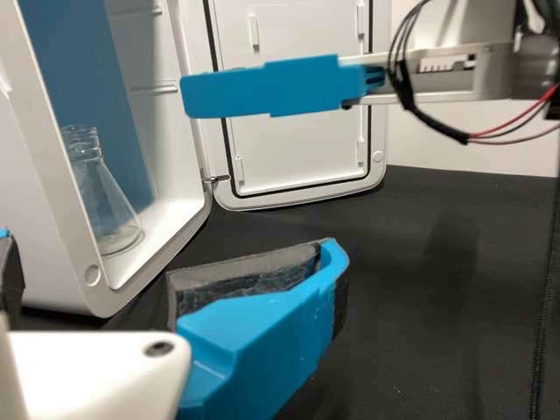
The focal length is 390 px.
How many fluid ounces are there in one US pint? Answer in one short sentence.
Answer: There are 16 US fluid ounces in one US pint.
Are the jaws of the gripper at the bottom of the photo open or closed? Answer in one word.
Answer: Open
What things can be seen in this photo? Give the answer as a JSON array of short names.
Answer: ["glass flask", "white cabinet with a door", "blue robot gripper parts", "wires", "black table surface", "white wall"]
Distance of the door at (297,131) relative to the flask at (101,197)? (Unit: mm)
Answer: 272
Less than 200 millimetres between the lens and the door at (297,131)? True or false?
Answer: False
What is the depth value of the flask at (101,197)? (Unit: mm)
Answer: 427
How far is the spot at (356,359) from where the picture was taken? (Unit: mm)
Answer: 311
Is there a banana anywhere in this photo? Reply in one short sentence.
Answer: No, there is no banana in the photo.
